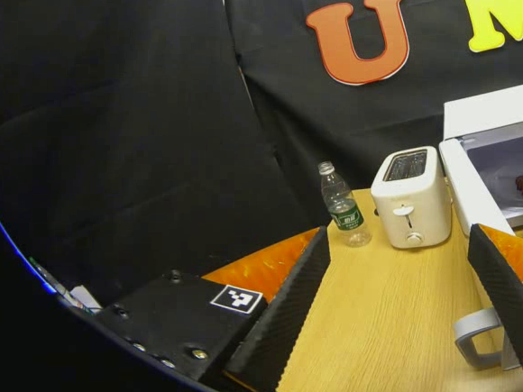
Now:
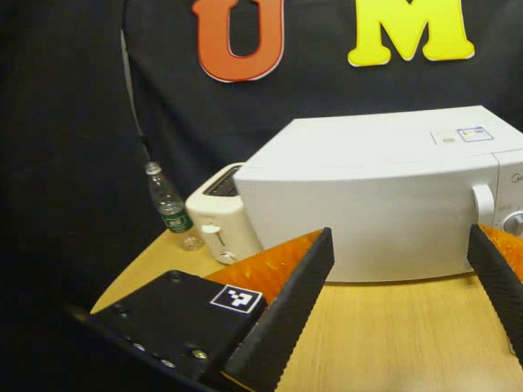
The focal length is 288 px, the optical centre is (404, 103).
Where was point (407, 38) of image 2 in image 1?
[514, 21]
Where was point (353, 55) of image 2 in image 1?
[473, 43]
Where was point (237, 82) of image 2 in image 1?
[369, 83]
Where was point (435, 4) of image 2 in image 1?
out of view
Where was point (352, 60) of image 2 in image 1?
[473, 47]
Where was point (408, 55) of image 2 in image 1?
[518, 36]
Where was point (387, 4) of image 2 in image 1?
out of view
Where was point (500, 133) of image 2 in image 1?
out of view
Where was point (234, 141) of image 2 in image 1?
[373, 138]
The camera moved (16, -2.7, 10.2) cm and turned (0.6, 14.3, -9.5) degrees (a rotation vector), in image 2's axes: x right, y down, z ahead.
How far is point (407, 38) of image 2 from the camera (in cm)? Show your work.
In image 1: (514, 21)
Lens distortion: too large to triangulate
Depth by eye ~ 73.2 cm
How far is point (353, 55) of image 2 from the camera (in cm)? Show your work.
In image 1: (473, 43)
Lens distortion: too large to triangulate
Depth by eye ~ 71.8 cm
